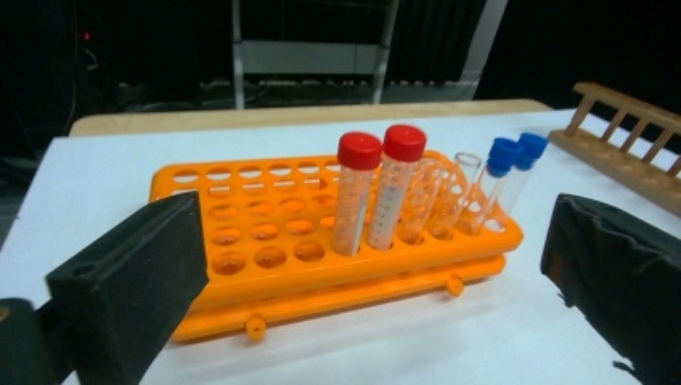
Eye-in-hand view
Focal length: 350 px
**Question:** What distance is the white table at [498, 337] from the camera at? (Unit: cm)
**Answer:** roughly 23.0 cm

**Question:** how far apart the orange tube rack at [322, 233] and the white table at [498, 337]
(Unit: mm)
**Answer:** roughly 136 mm

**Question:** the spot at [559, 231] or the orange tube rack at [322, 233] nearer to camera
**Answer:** the spot at [559, 231]

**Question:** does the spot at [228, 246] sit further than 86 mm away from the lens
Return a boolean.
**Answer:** true

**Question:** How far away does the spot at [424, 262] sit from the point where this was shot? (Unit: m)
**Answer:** roughly 0.221 m

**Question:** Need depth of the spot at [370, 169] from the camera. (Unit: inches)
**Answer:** roughly 6.9 in

